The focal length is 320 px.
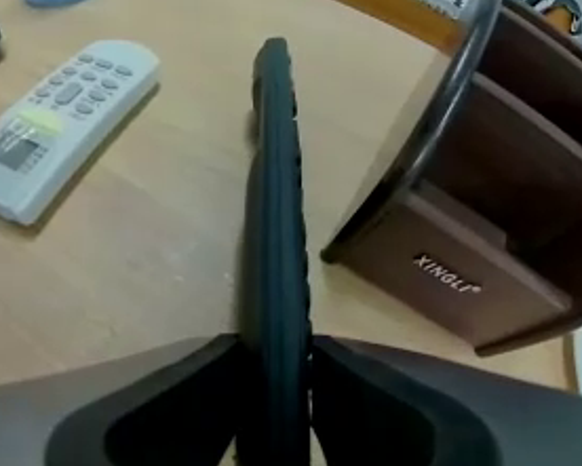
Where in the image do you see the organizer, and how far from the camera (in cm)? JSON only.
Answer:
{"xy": [511, 186], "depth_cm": 12.8}

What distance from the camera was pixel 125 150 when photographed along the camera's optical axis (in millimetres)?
151

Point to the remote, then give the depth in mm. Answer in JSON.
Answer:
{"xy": [273, 228], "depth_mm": 116}

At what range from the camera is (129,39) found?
0.195m

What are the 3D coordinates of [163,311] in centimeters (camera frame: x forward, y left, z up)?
(12.4, 5.1, -3.3)

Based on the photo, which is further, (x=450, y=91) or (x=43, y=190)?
(x=43, y=190)

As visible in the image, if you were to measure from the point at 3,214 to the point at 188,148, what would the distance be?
0.317ft

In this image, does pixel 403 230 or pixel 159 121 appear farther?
pixel 159 121

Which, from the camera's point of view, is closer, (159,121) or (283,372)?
(283,372)

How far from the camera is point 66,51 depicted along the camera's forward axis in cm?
17.3

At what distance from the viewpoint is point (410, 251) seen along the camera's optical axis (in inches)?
4.90

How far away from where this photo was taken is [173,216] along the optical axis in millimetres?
143

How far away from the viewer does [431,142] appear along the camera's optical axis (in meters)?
0.097

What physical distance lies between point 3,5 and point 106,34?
5.44 inches

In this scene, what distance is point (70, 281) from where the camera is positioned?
0.383ft

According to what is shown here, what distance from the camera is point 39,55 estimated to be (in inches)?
6.51

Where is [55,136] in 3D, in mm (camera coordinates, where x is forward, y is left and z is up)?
(123, 111, 42)

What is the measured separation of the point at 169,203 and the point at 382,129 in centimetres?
15.3

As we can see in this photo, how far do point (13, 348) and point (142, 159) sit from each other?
10.6cm
